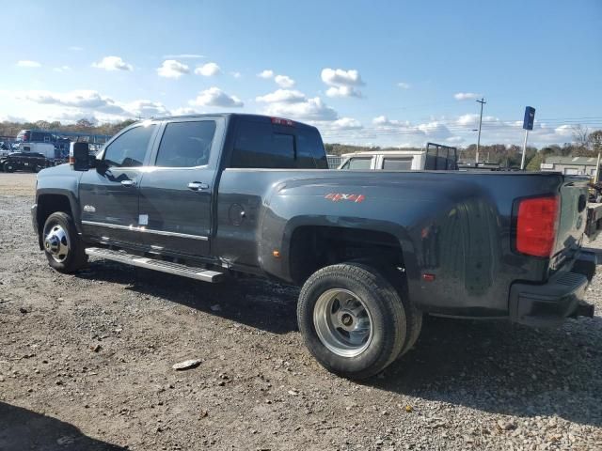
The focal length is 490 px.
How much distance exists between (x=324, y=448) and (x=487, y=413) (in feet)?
3.72

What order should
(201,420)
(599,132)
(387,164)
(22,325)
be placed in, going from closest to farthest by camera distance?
1. (201,420)
2. (22,325)
3. (387,164)
4. (599,132)

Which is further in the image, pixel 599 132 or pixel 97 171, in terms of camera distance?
pixel 599 132

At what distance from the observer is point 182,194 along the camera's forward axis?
482cm

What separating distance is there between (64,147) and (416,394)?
61676mm

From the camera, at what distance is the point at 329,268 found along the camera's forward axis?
3.72m

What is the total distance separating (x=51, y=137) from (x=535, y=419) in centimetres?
6438

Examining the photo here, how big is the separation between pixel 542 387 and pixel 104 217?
4.78m

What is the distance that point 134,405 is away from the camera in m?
3.20

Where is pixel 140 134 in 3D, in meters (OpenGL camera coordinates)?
(-1.84, 1.04, -5.64)

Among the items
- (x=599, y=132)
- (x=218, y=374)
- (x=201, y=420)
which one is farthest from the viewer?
(x=599, y=132)

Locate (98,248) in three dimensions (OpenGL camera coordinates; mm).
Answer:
(-2466, -280, -5977)

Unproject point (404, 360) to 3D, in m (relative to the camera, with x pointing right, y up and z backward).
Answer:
(0.84, -1.10, -3.99)

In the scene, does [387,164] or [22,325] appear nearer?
[22,325]

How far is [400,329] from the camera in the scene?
3.40m

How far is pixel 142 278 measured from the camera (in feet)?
21.1

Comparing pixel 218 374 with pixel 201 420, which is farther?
pixel 218 374

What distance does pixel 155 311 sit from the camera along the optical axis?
5.10 meters

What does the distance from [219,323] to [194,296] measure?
98 cm

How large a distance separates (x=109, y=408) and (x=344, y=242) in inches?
84.8

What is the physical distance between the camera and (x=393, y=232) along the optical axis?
333 centimetres

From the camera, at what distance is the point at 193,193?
470cm

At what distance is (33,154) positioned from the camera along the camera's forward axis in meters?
41.6
